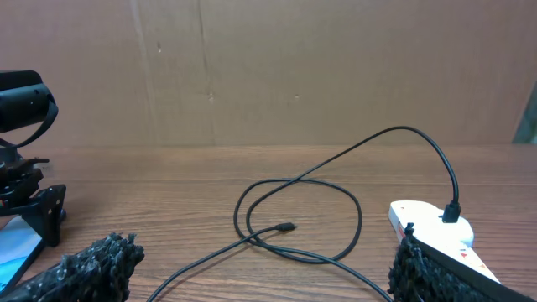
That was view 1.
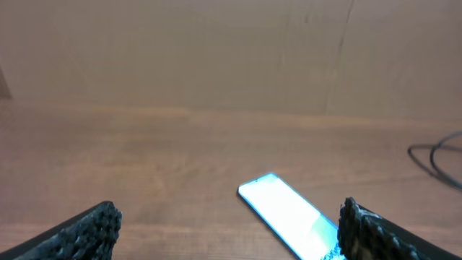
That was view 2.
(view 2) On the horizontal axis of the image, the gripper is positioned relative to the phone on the left.
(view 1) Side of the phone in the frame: left.
